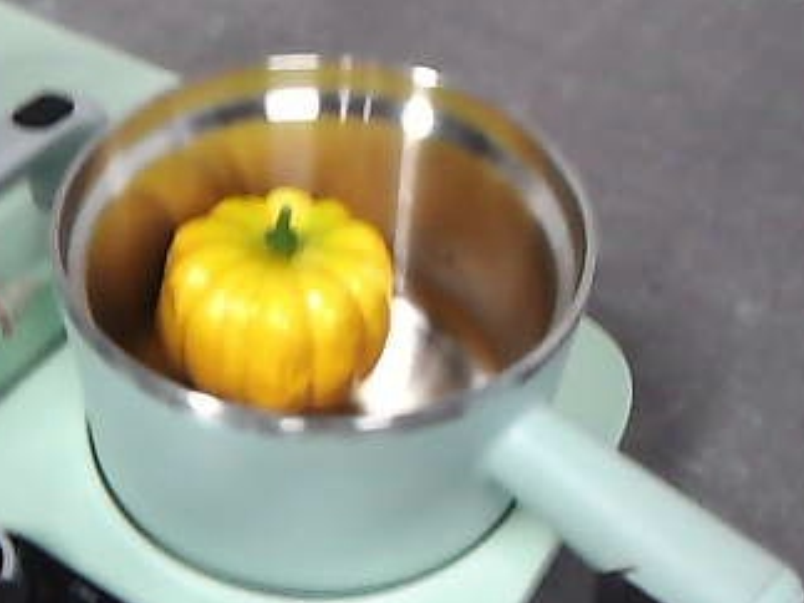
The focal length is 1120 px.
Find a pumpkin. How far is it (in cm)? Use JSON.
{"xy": [272, 297], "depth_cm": 35.2}
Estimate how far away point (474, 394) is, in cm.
28.0
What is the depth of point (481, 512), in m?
0.329
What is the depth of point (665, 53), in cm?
62.9
